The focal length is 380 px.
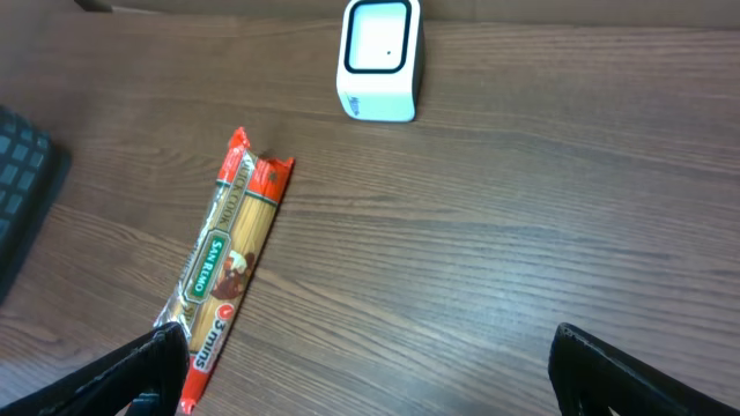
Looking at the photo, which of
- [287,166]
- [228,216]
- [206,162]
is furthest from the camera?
[206,162]

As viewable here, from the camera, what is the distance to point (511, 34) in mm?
458

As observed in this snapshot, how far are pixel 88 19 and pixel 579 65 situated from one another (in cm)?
89.5

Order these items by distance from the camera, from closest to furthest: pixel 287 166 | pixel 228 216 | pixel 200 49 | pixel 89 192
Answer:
pixel 228 216 → pixel 287 166 → pixel 89 192 → pixel 200 49

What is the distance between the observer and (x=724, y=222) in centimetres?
32.9

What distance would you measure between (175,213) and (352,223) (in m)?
0.256

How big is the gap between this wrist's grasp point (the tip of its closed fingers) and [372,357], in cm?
30.2

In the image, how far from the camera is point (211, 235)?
0.413 meters

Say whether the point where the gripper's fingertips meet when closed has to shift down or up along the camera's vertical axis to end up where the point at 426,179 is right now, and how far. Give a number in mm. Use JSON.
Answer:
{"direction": "up", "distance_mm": 65}

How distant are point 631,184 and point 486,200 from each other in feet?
0.448

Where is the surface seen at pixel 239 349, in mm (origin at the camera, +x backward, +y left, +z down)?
(-415, 141, 159)

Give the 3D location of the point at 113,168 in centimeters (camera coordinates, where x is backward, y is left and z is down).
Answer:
(-57.4, 39.0, -5.9)

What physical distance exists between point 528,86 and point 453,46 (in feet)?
0.362

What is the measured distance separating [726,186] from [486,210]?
0.211 meters

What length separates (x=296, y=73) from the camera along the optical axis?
0.536 metres

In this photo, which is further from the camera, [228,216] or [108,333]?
[108,333]

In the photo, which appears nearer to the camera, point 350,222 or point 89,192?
point 350,222

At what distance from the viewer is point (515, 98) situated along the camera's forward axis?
427 mm

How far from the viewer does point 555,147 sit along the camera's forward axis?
15.53 inches

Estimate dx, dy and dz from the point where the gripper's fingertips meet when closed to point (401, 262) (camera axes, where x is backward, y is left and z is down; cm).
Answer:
(-30.3, -3.7, 2.5)

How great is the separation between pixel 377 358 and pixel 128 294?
34.1 cm

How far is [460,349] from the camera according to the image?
1.158 ft

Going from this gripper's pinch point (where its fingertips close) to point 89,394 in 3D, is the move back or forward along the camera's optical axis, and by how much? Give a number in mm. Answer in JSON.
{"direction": "back", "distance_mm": 32}

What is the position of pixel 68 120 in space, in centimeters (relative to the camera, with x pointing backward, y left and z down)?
(-65.0, 52.1, -15.0)

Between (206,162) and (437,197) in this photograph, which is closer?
(437,197)

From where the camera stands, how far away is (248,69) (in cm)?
56.7

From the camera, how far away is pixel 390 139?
17.87 inches
